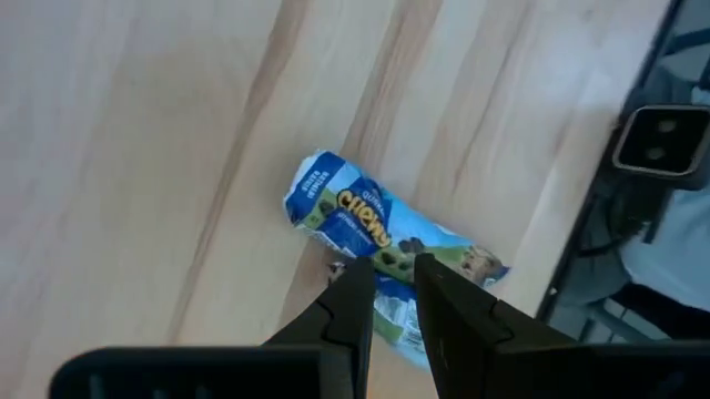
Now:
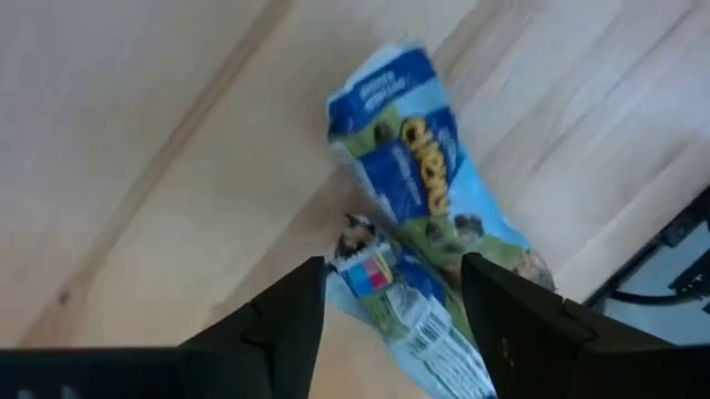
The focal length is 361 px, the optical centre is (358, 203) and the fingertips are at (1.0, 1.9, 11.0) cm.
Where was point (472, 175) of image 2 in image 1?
[404, 209]
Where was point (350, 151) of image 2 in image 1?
[309, 227]
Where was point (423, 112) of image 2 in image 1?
[346, 186]
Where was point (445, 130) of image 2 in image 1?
[366, 192]
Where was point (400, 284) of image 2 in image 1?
[380, 297]
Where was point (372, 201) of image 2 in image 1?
[339, 252]
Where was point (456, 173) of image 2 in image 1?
[389, 213]
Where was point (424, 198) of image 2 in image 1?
[371, 239]
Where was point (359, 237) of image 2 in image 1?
[340, 276]
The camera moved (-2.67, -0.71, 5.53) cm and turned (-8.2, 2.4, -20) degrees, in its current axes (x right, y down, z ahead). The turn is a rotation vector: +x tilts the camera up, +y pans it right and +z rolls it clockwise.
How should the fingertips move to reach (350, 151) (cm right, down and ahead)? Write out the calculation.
Match in image 1: (309, 227)
Lens distortion: small
Without the rotation = (309, 227) rotated by (8.2, -2.4, 20) degrees = (297, 155)
Parallax in x = 297 - 350 = -53 px
Pixels from centre = 297 - 358 = -61 px
Depth = (focal length * move right - pixels from centre * move ahead) / parallax = (361 * (-2.67) - (-61) * 5.53) / (-53) = (-963.87 - (-337.33)) / (-53) = -626.54 / (-53) = 11.8 cm
Right of the camera = (x - centre x) * depth / focal length = (350 - 358) * 11.8 / 361 = -0.3 cm
Down from the camera = (y - centre y) * depth / focal length = (151 - 203) * 11.8 / 361 = -1.7 cm
From the fingertips = (right, down, depth) - fingertips = (-0.3, -1.7, 11.8) - (1.0, 1.9, 11.0) = (-1.3, -3.6, 0.8) cm
Between the fingers? no
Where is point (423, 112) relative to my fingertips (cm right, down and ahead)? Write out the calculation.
Match in image 1: (346, 186)
Lens distortion: small
Without the rotation = (346, 186) rotated by (8.2, -2.4, 20) degrees = (347, 129)
Parallax in x = 347 - 423 = -76 px
Pixels from centre = 347 - 358 = -11 px
Depth = (focal length * move right - pixels from centre * move ahead) / parallax = (361 * (-2.67) - (-11) * 5.53) / (-76) = (-963.87 - (-60.83)) / (-76) = -903.04 / (-76) = 11.9 cm
Right of the camera = (x - centre x) * depth / focal length = (423 - 358) * 11.9 / 361 = 2.1 cm
Down from the camera = (y - centre y) * depth / focal length = (112 - 203) * 11.9 / 361 = -3.0 cm
From the fingertips = (right, down, depth) - fingertips = (2.1, -3.0, 11.9) - (1.0, 1.9, 11.0) = (1.1, -4.9, 0.9) cm
Between the fingers? no
